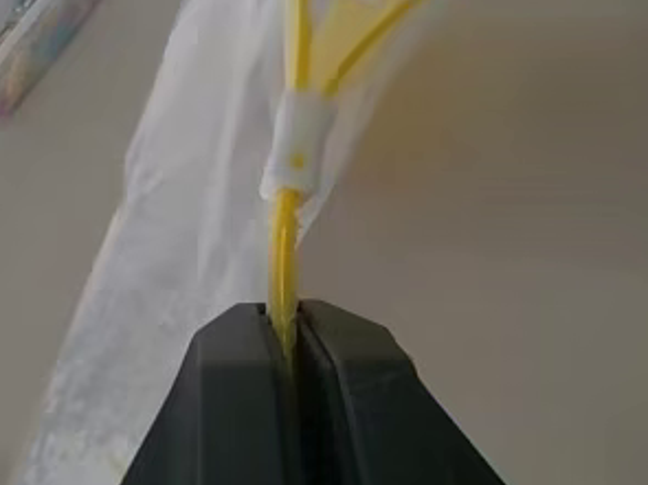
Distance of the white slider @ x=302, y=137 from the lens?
10.5 centimeters
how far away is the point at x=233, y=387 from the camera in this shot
7.5 centimeters
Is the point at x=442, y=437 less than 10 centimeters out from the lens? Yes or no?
yes
